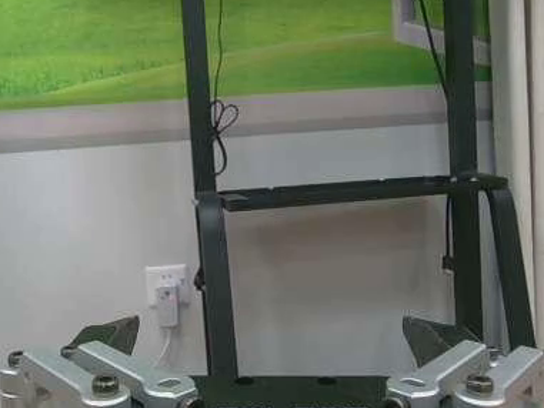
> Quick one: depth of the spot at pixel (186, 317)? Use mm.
Around 1178 mm.
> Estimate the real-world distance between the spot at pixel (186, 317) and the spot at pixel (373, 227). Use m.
Around 0.447 m.
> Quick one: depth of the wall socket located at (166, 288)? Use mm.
Around 1142 mm.
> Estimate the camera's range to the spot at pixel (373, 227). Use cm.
Around 123.1 cm.
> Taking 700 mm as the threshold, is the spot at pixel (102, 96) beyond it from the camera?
Yes.
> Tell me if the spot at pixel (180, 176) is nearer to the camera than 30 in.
No.
